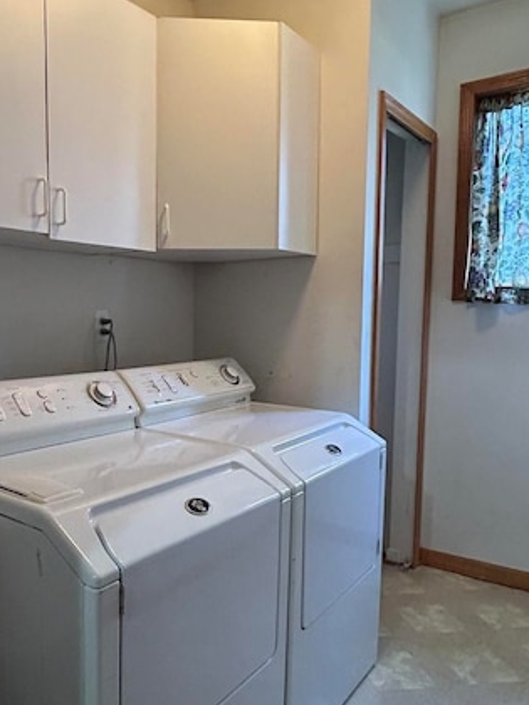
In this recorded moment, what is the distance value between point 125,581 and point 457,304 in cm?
241

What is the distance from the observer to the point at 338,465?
1.76 m

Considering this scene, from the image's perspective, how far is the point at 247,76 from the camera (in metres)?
2.05

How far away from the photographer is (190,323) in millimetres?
2694

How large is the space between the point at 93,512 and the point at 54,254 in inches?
48.9

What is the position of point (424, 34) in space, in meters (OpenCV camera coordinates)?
(0.68, -1.42, 2.75)

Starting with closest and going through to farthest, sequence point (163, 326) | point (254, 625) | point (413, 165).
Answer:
point (254, 625) < point (163, 326) < point (413, 165)

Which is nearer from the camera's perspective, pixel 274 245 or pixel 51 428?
pixel 51 428

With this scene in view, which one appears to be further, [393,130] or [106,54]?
[393,130]

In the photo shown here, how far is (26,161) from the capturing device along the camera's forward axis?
1489 mm

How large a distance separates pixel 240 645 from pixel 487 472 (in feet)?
6.47

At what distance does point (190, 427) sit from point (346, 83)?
1.44 m

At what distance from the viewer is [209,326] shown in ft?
8.72

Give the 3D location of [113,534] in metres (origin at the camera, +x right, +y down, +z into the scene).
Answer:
(-0.29, 0.35, 1.01)

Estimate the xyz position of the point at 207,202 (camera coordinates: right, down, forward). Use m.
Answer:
(-0.22, -0.54, 2.04)

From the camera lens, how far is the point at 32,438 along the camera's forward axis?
140 cm

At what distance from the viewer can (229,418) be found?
2014 mm

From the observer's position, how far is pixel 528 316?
2845mm

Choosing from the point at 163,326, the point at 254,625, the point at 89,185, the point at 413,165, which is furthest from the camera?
the point at 413,165

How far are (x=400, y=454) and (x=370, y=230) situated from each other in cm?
129

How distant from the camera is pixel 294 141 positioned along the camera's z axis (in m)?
2.16

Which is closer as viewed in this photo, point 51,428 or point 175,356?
point 51,428

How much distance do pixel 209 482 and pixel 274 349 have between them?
3.87ft
